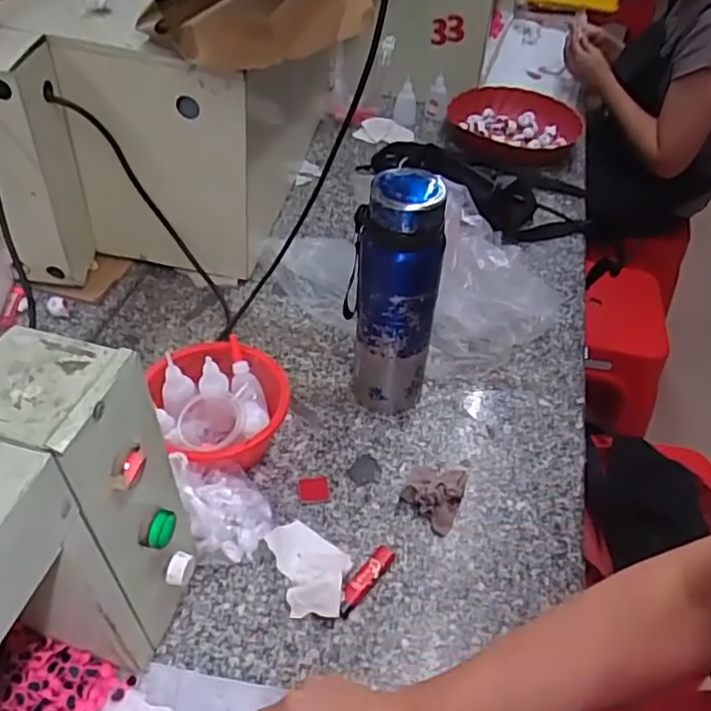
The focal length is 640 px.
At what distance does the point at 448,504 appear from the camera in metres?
0.636

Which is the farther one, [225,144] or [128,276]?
[128,276]

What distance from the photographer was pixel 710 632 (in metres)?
0.354

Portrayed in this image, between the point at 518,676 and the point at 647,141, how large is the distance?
117.0 cm

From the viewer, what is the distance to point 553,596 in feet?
1.936

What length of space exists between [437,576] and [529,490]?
0.478 feet

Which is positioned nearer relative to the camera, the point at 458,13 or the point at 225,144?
the point at 225,144

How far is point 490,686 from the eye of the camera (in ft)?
1.267

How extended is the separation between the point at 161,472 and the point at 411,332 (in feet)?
0.910

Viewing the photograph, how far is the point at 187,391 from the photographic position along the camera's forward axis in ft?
2.210

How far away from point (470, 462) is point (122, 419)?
404 millimetres

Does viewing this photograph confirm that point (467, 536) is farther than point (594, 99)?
No

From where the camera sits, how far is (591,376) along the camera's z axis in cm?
119.8

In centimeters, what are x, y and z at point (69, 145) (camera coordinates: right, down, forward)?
(-32.7, -24.1, 76.1)

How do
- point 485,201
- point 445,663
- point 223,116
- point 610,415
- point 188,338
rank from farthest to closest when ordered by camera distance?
point 610,415
point 485,201
point 188,338
point 223,116
point 445,663

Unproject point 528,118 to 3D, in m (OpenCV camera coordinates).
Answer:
(0.320, -0.439, 1.185)

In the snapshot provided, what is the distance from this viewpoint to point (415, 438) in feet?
2.337

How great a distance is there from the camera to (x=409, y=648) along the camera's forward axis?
55.4 cm

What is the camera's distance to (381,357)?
26.54 inches

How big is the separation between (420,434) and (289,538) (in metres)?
0.188

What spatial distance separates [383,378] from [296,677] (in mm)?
301

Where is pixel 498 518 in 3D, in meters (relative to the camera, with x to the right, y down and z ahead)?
(0.146, 0.166, 0.648)

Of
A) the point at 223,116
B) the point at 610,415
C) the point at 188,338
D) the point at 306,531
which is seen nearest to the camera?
the point at 306,531
